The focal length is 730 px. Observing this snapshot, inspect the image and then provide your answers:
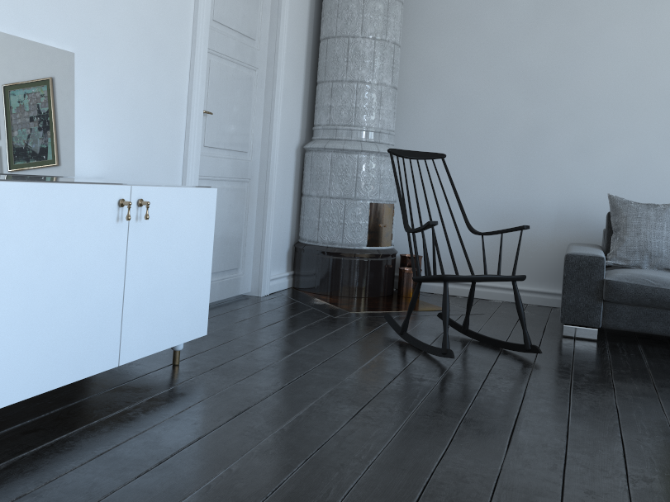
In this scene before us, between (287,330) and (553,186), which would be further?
(553,186)

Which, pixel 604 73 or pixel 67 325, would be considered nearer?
pixel 67 325

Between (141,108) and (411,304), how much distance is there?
5.41 ft

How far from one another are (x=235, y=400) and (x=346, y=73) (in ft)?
9.91

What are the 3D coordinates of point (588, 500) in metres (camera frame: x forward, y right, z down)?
(1.97, 0.67, 0.66)

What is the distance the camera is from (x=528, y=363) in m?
3.48

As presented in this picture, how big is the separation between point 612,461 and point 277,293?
3.08m

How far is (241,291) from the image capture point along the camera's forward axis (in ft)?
15.6

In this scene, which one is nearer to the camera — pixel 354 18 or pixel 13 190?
pixel 13 190

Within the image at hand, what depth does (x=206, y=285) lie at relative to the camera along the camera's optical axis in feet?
9.96

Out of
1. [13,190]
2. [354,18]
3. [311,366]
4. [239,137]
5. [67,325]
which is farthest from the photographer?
[354,18]

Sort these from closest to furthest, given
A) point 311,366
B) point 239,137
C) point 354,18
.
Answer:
point 311,366, point 239,137, point 354,18

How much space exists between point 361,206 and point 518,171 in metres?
1.22

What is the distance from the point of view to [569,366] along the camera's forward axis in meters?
3.48

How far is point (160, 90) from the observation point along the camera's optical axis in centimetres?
354

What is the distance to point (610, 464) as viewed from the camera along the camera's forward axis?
2.24m

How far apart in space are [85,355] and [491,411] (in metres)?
1.42

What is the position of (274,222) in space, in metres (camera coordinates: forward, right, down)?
(5.01, -0.41, -0.20)

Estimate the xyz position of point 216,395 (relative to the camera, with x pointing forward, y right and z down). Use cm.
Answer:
(266, -42, 51)

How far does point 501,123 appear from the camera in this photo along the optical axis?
5.32m

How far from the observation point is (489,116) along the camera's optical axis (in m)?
5.34

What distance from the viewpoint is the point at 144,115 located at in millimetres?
3438

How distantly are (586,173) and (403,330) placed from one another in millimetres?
2197
